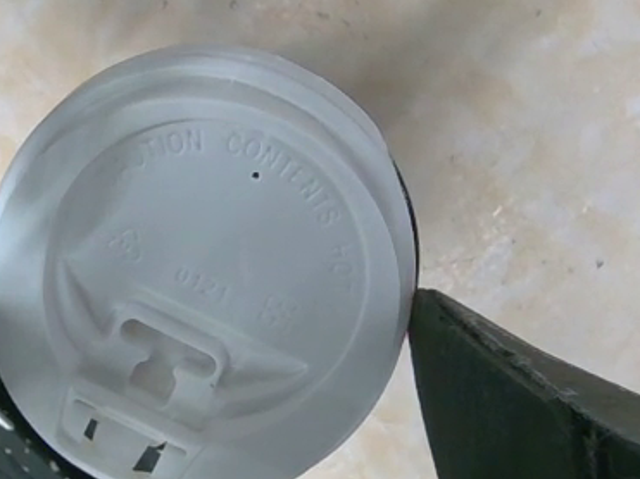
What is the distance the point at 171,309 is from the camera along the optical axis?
13.2cm

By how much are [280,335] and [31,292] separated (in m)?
0.04

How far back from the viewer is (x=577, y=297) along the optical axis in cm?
25.4

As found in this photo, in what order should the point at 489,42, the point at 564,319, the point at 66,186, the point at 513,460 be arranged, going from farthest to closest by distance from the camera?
the point at 564,319 > the point at 489,42 > the point at 66,186 > the point at 513,460

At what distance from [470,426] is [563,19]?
0.16m

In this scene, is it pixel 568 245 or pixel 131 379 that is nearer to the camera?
pixel 131 379

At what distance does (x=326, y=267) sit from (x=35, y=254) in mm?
52

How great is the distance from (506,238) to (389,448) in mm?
84

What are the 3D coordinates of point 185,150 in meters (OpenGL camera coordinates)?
(-0.023, 0.015, -0.127)

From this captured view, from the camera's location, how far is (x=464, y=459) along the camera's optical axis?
12.5cm

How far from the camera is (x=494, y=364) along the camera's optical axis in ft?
0.37

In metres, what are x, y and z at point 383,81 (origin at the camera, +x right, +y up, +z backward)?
(0.020, 0.050, -0.239)

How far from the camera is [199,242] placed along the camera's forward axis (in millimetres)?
130

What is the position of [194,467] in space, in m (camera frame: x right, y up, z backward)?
(-0.024, -0.042, -0.139)

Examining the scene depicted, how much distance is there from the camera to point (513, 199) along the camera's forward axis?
0.25 metres

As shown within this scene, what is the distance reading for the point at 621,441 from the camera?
0.08 m

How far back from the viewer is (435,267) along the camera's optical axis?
0.25 m

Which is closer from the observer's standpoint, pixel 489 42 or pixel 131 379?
pixel 131 379

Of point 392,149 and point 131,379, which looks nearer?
point 131,379

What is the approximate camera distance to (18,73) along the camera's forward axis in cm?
24.0

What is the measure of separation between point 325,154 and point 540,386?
0.05 metres

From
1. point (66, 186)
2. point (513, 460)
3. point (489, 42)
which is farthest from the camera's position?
point (489, 42)

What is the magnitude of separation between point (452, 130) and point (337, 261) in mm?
121
